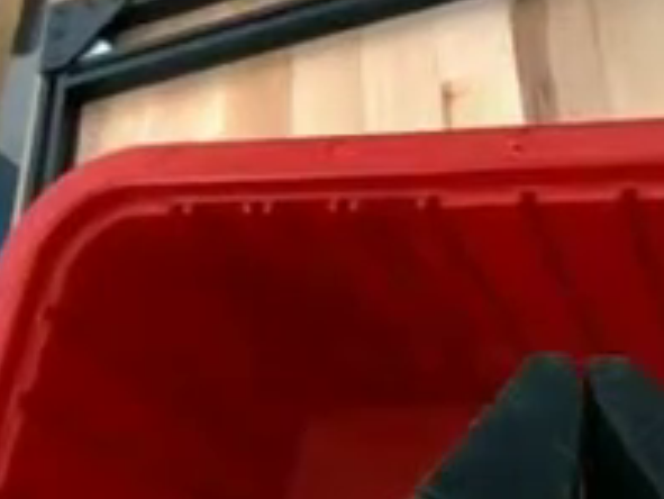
For my depth test, please say which of the point at x=123, y=190 and the point at x=372, y=386 is the farther object.
(A) the point at x=123, y=190 (B) the point at x=372, y=386
B
I'm wondering how far the point at x=190, y=466 is from the point at x=372, y=386.
(A) 47mm (B) 355mm (C) 92mm (D) 181mm
C
Camera-to-point at x=190, y=466 range?
(A) 3236mm (B) 466mm (C) 890mm (D) 1697mm
B
If I'm looking through this camera, how far away is the point at x=456, y=146?
(A) 764mm (B) 348mm (C) 1679mm (D) 158mm
B
So how far away from us is the point at x=294, y=72 in this picture?
(A) 1390mm (B) 323mm (C) 670mm
C
